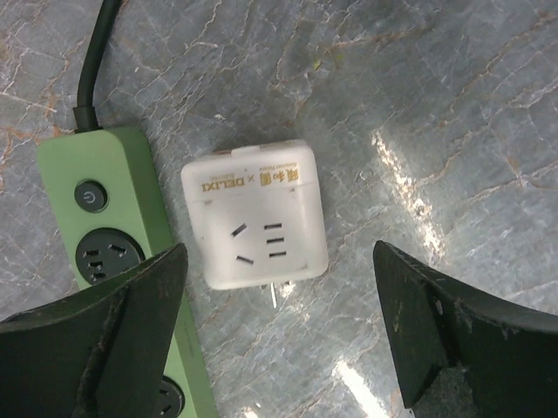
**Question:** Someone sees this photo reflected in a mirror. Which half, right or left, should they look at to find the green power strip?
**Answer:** right

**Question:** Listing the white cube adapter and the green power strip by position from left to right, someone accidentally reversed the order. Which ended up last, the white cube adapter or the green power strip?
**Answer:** the green power strip

